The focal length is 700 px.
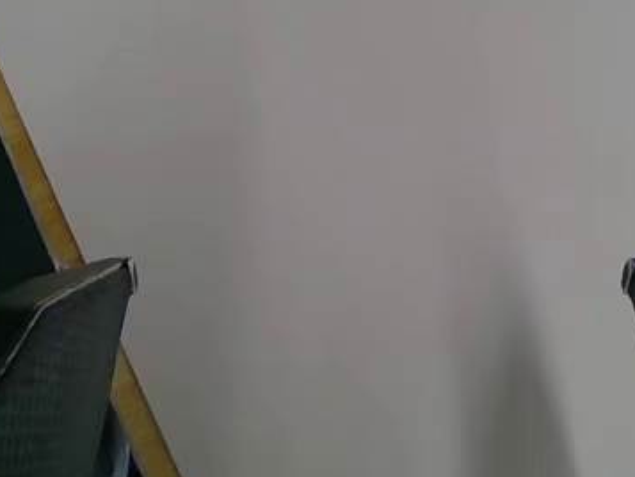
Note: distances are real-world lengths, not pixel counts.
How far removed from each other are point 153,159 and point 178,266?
0.025 meters

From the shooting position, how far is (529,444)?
0.376 ft

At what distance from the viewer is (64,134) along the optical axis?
0.144m

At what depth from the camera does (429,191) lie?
0.142 metres

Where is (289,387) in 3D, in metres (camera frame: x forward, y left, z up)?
(0.118, 0.005, -0.025)

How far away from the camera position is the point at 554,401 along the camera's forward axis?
0.118 meters

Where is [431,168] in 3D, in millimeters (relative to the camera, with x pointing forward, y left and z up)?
(145, -24, 15)

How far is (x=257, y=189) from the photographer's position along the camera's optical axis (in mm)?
137

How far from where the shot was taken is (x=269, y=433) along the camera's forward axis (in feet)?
0.374

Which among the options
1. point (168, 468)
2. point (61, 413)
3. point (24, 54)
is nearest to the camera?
point (61, 413)

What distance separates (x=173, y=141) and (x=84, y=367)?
67 mm

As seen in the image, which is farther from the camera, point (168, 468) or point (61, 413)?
point (168, 468)

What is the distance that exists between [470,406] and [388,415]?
14mm

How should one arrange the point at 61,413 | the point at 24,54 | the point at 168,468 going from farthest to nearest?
the point at 24,54, the point at 168,468, the point at 61,413

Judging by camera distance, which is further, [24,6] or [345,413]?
[24,6]

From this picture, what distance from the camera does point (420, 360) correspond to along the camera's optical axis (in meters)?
0.121

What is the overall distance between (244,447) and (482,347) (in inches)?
1.74

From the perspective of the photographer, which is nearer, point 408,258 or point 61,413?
point 61,413

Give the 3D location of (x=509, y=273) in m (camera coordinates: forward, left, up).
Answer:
(0.132, -0.037, -0.007)

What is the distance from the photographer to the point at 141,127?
0.471ft

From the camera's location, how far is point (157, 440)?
11.5 centimetres

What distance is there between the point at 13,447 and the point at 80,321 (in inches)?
0.82
